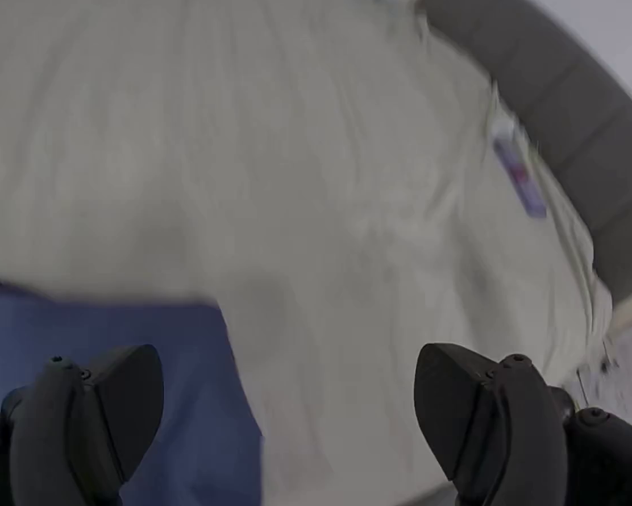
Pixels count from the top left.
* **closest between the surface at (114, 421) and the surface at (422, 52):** The surface at (114, 421).
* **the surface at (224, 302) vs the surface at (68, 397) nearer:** The surface at (68, 397).
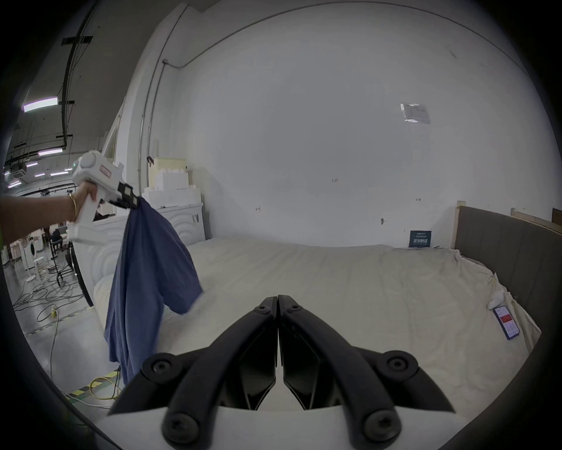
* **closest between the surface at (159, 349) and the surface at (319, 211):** The surface at (159, 349).
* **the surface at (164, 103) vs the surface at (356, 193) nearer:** The surface at (356, 193).
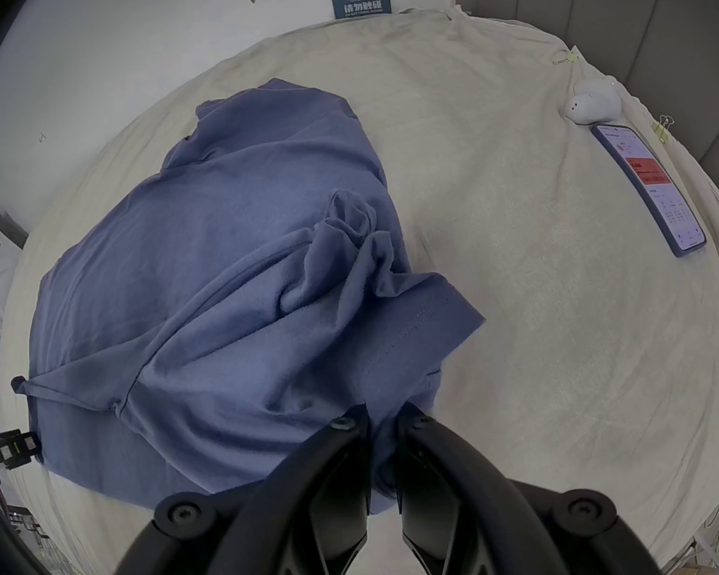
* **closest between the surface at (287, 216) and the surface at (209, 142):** The surface at (287, 216).
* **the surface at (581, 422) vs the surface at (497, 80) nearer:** The surface at (581, 422).
